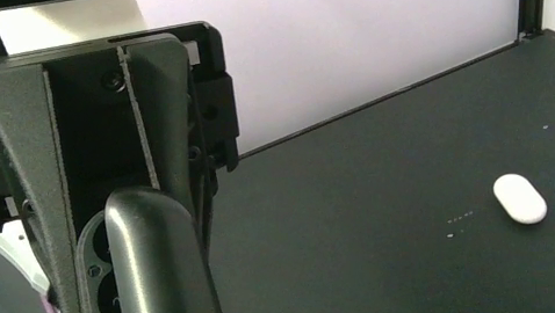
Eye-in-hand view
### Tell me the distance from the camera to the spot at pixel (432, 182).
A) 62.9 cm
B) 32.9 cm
A

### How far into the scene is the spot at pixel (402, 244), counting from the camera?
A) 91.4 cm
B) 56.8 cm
B

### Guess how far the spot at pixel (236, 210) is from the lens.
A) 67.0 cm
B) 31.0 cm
A

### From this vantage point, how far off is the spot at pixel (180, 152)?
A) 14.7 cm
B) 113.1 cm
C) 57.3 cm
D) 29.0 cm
A

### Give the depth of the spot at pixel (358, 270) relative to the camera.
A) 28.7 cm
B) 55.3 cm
B

